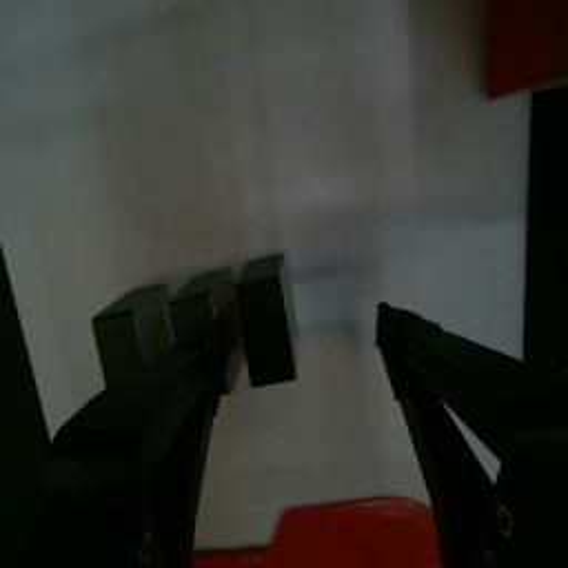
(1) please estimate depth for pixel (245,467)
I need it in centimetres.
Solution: 20.8 cm
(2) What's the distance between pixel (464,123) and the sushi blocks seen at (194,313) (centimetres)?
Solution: 14.6 cm
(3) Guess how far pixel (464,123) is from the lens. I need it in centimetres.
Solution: 16.7 cm
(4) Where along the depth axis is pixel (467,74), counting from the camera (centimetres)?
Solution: 16.3 cm
